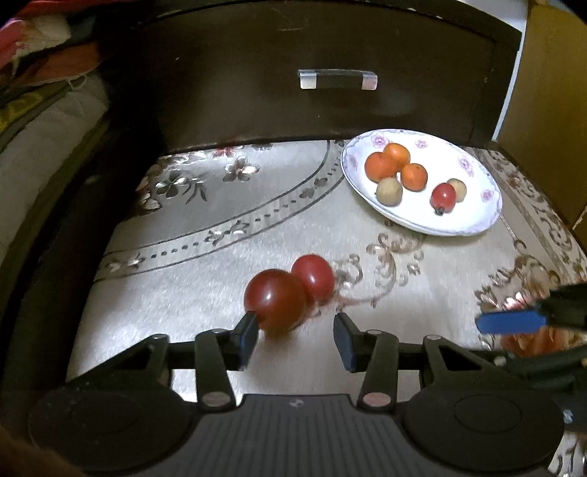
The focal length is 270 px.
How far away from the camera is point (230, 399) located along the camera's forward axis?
0.201 ft

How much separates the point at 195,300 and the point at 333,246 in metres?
0.121

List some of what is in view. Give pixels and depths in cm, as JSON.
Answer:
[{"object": "darker tomato", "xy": [275, 299], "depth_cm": 16.1}, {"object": "brighter tomato", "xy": [314, 276], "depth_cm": 18.5}, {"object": "white plate", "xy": [481, 217], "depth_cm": 22.4}]

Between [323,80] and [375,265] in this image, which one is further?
[323,80]

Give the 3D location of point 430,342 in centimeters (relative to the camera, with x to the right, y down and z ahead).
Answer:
(5.0, 3.2, 8.8)

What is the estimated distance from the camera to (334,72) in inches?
9.85

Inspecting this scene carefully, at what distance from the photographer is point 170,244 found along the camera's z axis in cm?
23.3

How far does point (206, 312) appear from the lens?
19.1 cm

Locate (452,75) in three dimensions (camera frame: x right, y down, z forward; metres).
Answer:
(0.205, -0.234, 0.253)

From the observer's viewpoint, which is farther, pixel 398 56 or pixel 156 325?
pixel 398 56

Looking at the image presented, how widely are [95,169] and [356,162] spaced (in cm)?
29.5

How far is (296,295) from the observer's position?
0.552 ft

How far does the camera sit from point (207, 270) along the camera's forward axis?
0.216m

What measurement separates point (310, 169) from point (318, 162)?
17mm

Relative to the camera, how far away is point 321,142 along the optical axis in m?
0.323

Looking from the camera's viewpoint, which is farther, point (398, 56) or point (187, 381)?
point (398, 56)

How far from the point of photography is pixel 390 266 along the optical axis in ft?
0.713

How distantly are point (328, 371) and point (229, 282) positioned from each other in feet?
0.330
